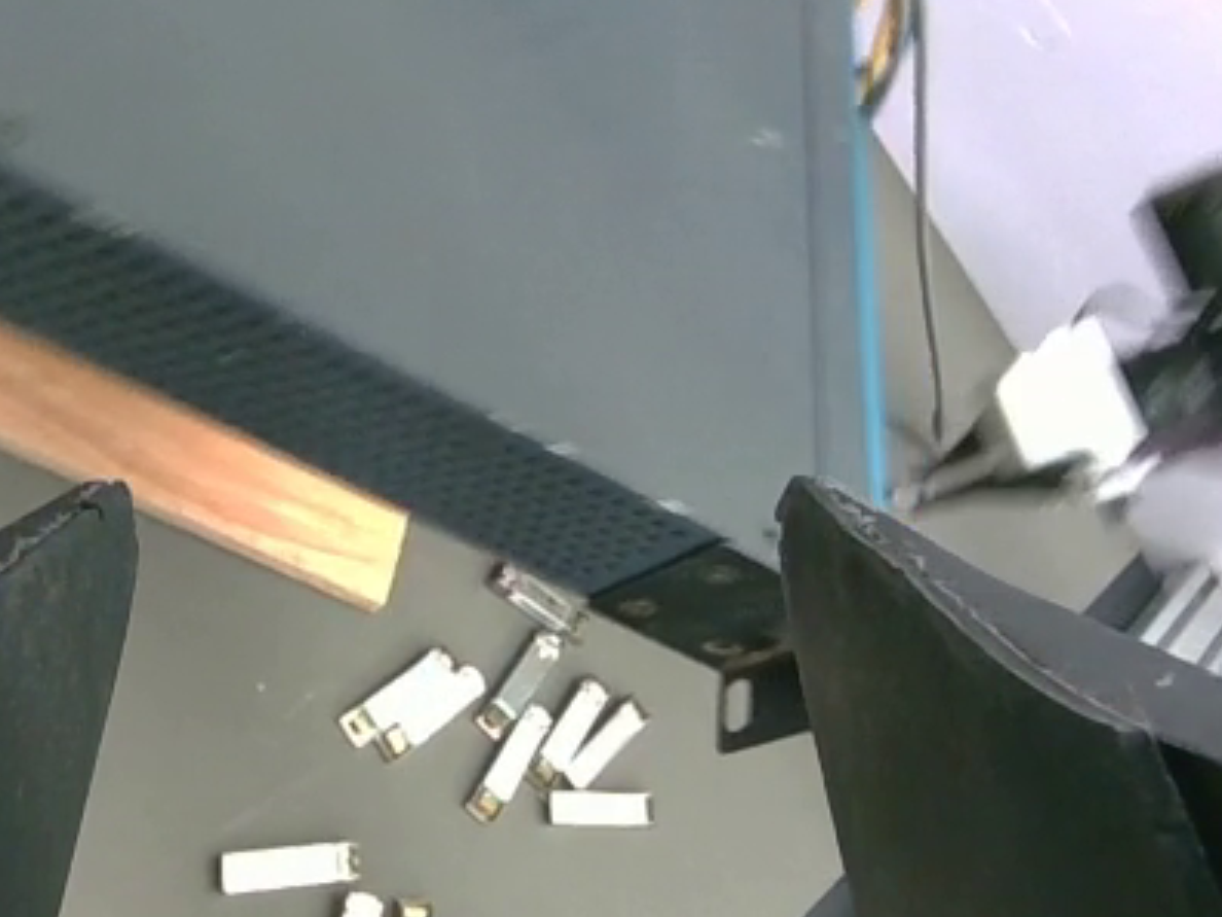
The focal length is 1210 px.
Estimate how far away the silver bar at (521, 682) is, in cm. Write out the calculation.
True size: about 5.8 cm
Opposite edges: (486, 734), (555, 635)
Size in pixels = sqrt((555 - 486)^2 + (734 - 635)^2) = 121 px
Distance from the camera = focal length * true size / size in pixels = 1210 * 5.8 / 121 = 58.0 cm
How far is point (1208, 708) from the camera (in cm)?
7.8
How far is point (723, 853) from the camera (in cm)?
57.5
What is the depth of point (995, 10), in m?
0.887
